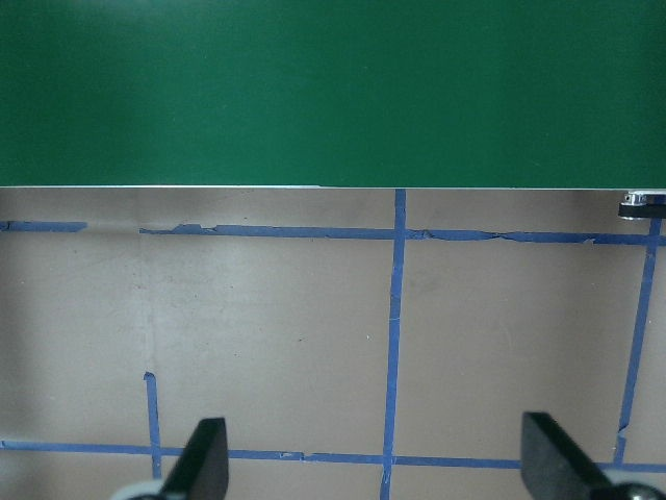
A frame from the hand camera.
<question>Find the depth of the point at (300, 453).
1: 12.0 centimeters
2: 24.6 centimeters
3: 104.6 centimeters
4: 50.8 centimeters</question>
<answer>4</answer>
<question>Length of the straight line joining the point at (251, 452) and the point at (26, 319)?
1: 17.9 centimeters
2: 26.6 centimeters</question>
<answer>2</answer>
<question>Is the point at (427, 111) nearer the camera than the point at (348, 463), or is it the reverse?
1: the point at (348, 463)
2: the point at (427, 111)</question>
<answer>2</answer>
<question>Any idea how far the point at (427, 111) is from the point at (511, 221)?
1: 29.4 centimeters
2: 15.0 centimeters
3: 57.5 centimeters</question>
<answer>2</answer>
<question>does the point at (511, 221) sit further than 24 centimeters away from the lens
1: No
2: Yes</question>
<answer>2</answer>
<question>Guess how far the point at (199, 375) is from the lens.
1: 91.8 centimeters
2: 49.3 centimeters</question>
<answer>2</answer>
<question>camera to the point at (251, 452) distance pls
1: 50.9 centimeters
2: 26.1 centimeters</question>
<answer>1</answer>
